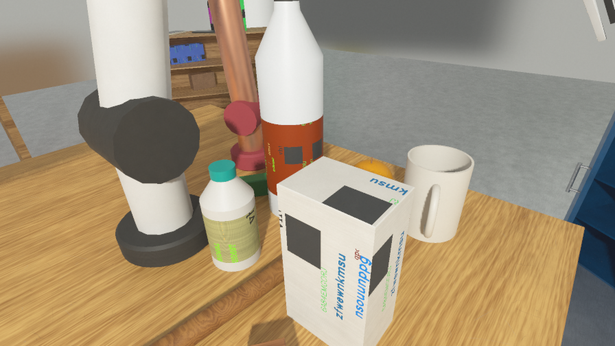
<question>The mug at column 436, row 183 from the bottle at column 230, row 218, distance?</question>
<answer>~25.3 cm.</answer>
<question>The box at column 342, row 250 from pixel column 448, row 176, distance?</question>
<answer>~21.2 cm.</answer>
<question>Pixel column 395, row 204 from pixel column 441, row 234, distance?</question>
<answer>~23.9 cm.</answer>
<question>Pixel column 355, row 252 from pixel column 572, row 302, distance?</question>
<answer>~130.5 cm.</answer>
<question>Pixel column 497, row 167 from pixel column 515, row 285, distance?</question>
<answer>~181.4 cm.</answer>
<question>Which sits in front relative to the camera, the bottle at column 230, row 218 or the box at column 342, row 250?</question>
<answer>The box.</answer>
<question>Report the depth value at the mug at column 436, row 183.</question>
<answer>~40.2 cm.</answer>
